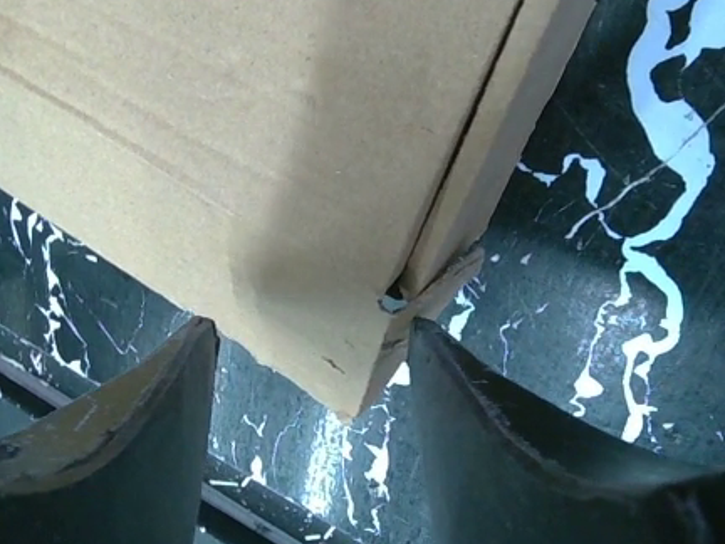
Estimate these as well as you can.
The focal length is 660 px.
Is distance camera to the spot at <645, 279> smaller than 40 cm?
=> Yep.
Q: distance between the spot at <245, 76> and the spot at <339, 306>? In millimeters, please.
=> 52 mm.
